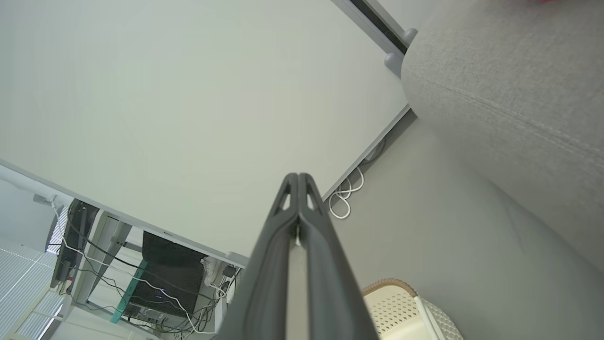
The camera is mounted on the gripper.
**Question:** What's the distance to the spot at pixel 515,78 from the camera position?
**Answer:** Depth: 19.4cm.

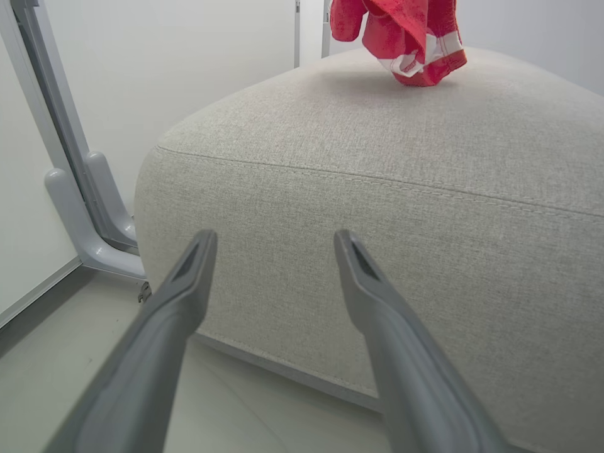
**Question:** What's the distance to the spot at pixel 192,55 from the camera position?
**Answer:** Depth: 71.8cm.

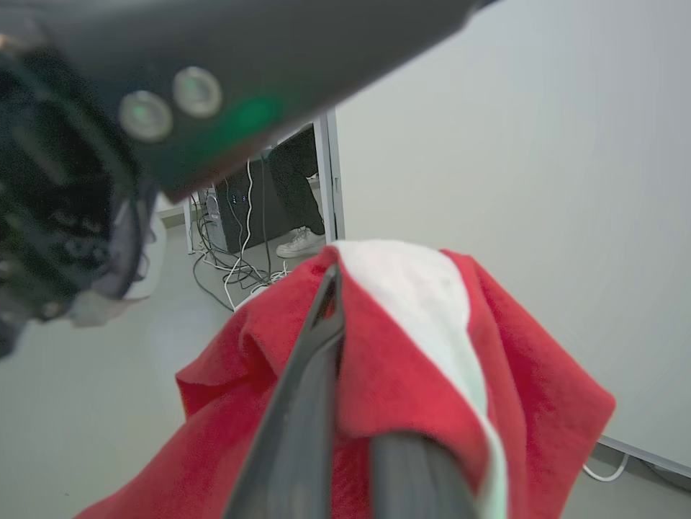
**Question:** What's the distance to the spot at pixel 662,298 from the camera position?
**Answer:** Depth: 49.0cm.

